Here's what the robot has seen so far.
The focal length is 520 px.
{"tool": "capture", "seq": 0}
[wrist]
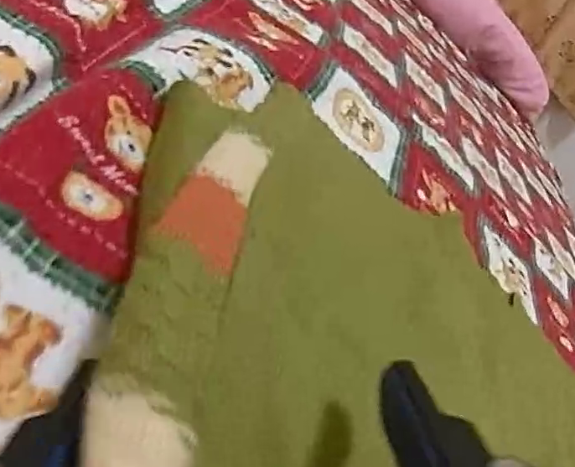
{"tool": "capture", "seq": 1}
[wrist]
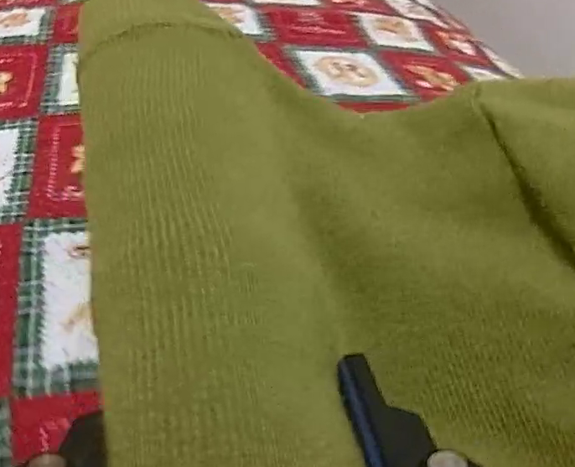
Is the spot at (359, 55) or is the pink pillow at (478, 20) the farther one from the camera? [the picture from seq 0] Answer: The farther one is the pink pillow at (478, 20).
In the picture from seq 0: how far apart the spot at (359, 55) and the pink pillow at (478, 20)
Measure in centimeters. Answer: Around 80.9 cm.
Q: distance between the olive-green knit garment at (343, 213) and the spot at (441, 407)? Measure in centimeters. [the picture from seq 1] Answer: approx 6.1 cm
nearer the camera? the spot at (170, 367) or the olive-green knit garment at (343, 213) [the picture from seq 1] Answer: The spot at (170, 367), by the look of it.
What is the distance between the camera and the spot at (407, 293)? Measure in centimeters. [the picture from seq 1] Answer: About 13.5 cm from the camera.
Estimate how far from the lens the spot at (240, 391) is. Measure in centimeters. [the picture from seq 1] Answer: The depth is 8.4 cm.
